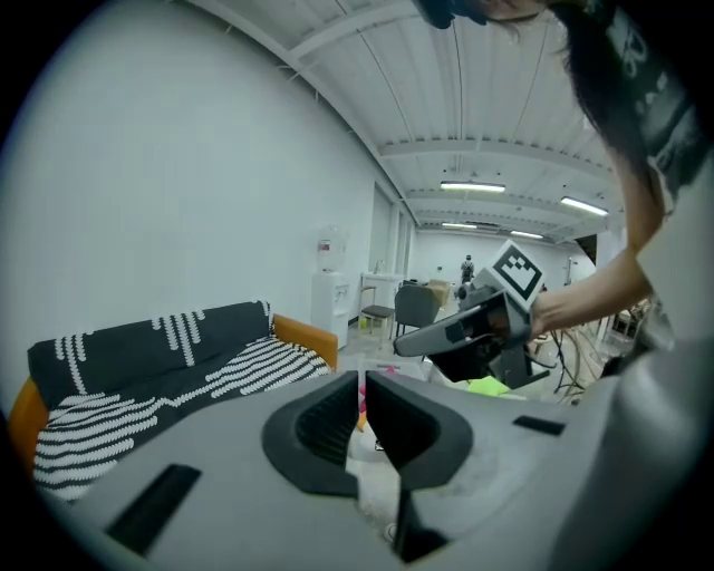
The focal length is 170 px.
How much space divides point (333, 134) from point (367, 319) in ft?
8.244

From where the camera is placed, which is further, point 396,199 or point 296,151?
point 396,199

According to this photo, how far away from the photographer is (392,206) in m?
3.964

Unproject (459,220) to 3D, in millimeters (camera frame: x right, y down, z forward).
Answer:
(2880, -1916, 4191)

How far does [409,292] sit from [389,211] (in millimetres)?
3166

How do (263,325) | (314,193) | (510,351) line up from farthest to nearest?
(314,193) > (263,325) > (510,351)

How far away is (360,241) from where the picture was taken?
2.484m

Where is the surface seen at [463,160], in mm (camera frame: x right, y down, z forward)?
(1746, -2111, 2116)

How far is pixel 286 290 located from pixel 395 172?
3114 millimetres

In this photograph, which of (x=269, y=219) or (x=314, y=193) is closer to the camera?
(x=269, y=219)

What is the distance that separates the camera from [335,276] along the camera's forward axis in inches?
61.72

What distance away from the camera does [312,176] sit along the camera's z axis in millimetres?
1448

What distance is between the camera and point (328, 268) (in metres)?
1.648

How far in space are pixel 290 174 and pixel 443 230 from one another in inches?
176.83

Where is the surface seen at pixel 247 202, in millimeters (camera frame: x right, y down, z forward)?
(-767, -590, 971)

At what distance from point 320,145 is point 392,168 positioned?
1852 millimetres

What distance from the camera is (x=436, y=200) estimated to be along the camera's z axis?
12.362ft

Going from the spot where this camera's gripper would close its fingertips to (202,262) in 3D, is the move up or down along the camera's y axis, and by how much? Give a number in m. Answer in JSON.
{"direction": "up", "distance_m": 0.201}

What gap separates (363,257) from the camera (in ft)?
8.580

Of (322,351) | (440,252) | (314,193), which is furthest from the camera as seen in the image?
(440,252)

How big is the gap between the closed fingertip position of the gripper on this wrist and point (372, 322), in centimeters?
227.2

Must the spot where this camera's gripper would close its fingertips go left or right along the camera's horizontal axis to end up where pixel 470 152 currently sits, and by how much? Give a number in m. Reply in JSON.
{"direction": "right", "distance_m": 1.519}

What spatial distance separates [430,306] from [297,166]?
5.712 feet

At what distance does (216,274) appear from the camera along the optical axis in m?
0.879

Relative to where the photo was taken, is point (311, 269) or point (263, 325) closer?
point (263, 325)

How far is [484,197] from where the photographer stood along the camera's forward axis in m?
2.988

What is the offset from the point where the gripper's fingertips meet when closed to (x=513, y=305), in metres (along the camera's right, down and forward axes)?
(0.151, -0.035, 0.025)
